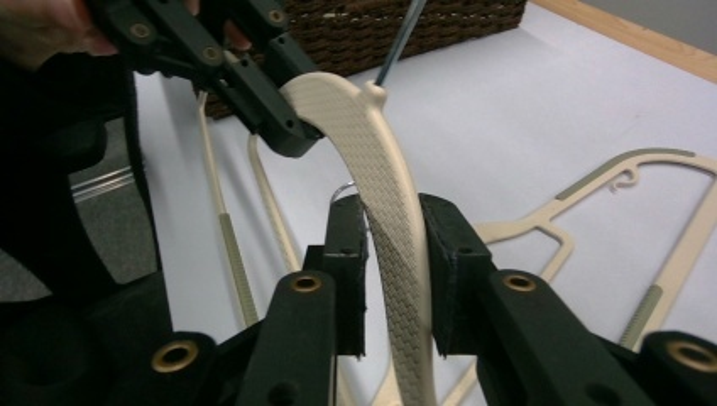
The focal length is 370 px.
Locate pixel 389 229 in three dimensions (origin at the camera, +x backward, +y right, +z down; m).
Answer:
(-0.094, 0.008, 0.007)

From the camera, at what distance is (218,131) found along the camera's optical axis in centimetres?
34.3

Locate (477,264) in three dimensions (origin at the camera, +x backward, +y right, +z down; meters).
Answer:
(-0.074, 0.024, 0.013)

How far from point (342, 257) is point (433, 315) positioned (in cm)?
2.9

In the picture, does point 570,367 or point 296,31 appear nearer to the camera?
point 570,367

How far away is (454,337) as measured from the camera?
77mm

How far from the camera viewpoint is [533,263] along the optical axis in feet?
0.762

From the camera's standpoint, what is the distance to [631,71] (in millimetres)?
362

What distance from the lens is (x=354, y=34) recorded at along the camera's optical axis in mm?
353

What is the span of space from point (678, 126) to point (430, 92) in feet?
0.690

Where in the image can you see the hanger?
(364, 134)

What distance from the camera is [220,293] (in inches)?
9.19

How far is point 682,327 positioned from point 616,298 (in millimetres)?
32

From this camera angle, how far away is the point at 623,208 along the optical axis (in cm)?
25.5

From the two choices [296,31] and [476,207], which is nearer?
[476,207]

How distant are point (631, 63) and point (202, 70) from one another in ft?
1.387

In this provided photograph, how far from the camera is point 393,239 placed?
0.094 m

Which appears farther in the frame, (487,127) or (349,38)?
(349,38)
